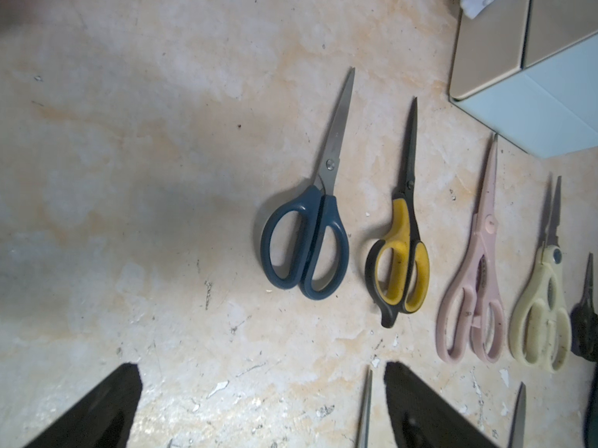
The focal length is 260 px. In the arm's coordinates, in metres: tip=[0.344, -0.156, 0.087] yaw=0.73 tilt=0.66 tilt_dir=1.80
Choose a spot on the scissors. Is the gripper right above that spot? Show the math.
Scissors: at (315, 204)
Going straight down, the gripper lands at: (228, 325)
Gap right in the picture ≈ 0.056 m
Gap up in the picture ≈ 0.073 m
Picture right, in the arm's axes = (cos(yaw), sin(yaw)) = (cos(0.73), sin(0.73)) = (0.745, 0.667)
Picture up, in the arm's axes = (-sin(yaw), cos(yaw)) = (-0.667, 0.745)
Move = gap right · picture right + gap up · picture up = 0.056 · (0.745, 0.667) + 0.073 · (-0.667, 0.745) = (-0.007, 0.092) m
Target = tip + move = (0.344, -0.156) + (-0.007, 0.092) = (0.337, -0.064) m
Length of the move = √((-0.007)² + 0.092²) = 0.092 m
Lined up (within 0.02 m)? 0.092 ≥ 0.02, so no
